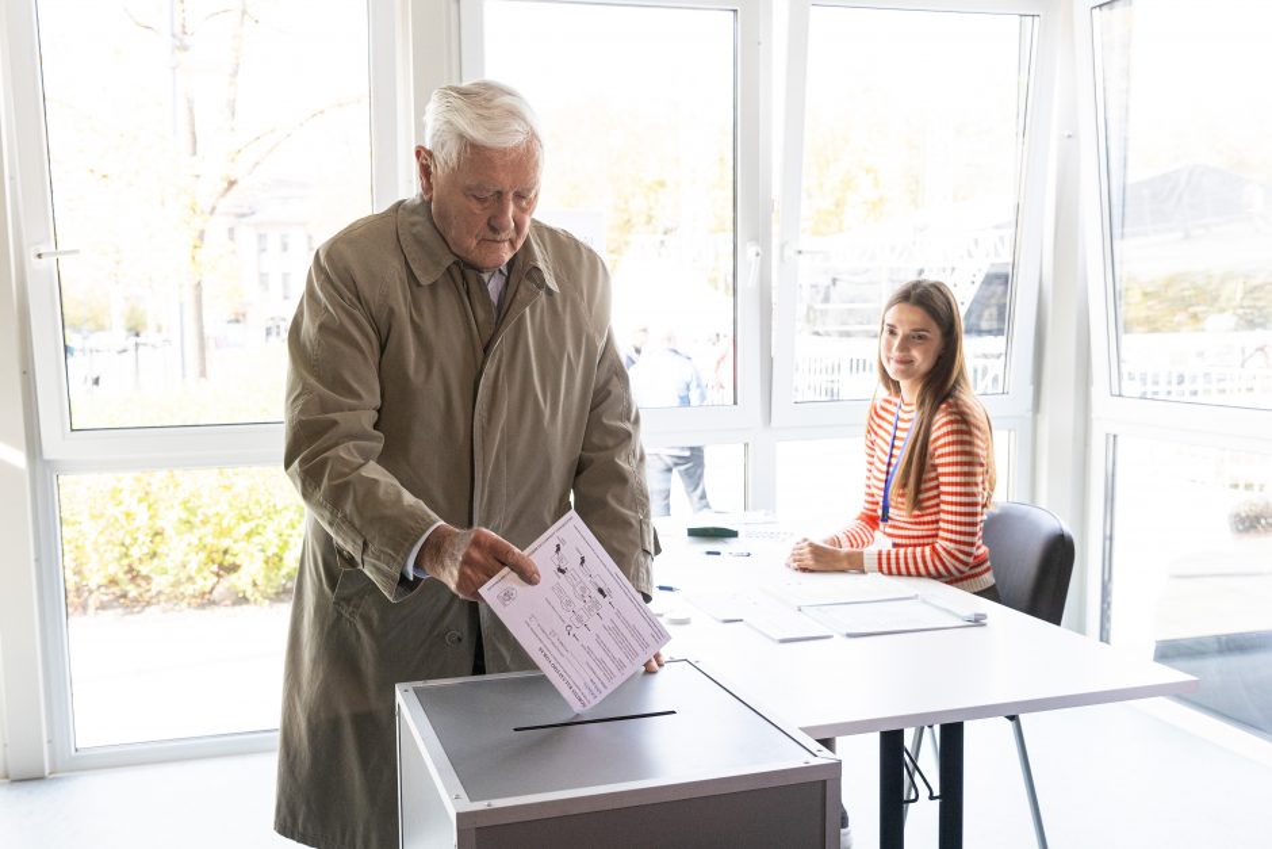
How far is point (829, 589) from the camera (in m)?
2.34
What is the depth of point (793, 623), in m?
2.10
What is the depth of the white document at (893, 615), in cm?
211.9
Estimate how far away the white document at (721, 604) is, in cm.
224.4
